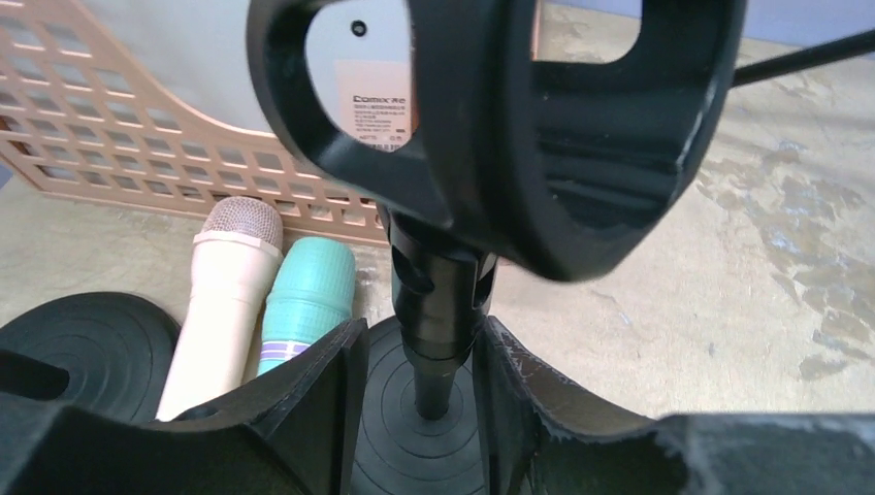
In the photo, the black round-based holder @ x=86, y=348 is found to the left of the gripper.
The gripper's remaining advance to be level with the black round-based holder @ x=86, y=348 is 1.4 inches.
